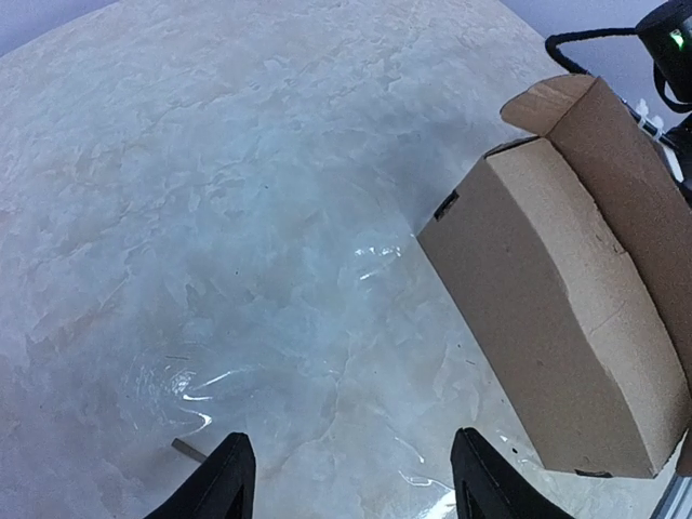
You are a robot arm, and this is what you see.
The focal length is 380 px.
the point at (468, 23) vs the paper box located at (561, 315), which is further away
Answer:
the point at (468, 23)
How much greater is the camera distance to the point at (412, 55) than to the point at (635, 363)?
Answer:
19.0 cm
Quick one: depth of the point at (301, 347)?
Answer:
20.3 cm
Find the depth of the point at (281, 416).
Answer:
18.7 cm
